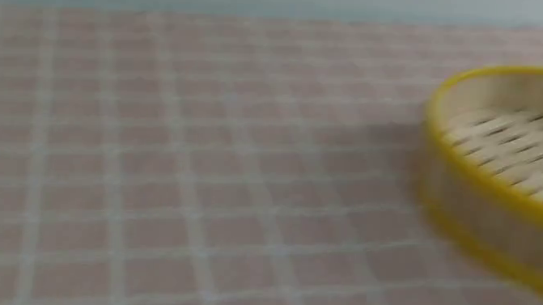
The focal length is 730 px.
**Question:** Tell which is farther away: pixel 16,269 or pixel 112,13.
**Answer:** Pixel 112,13

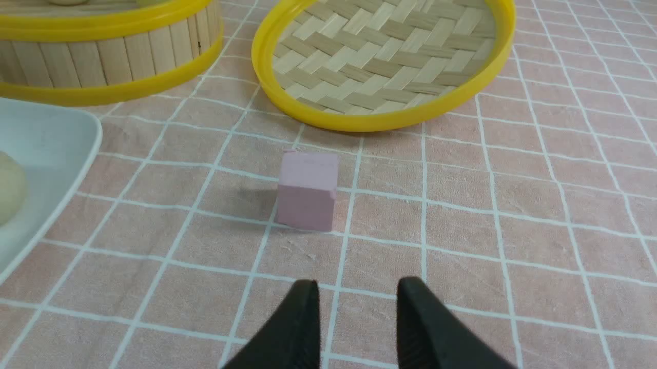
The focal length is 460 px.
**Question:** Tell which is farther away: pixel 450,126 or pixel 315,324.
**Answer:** Pixel 450,126

